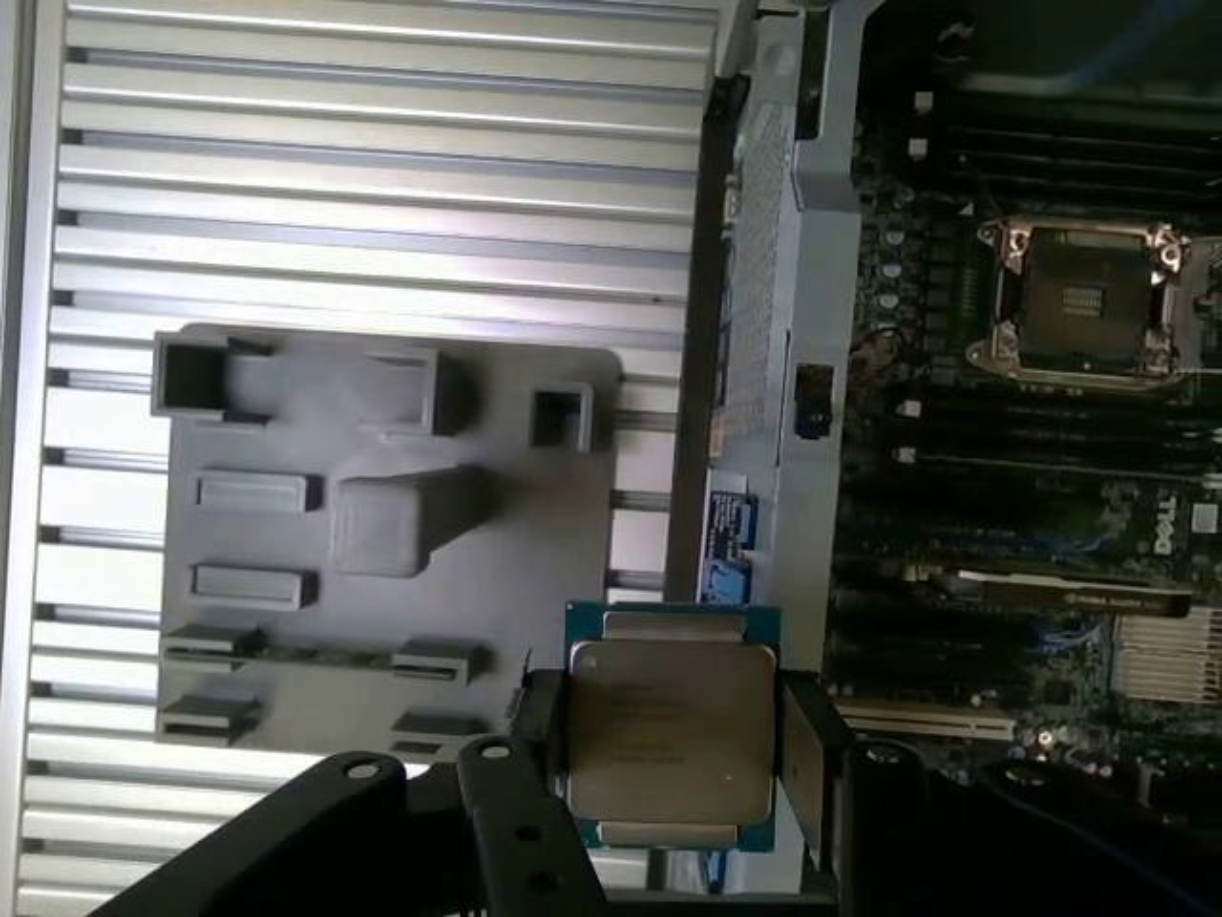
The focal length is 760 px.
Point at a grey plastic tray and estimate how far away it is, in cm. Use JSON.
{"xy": [388, 516], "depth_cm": 23.0}
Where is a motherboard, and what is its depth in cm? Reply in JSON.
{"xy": [1045, 362], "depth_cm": 34.6}
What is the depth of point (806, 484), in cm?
20.0
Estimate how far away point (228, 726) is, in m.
0.350
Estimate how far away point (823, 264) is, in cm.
19.8
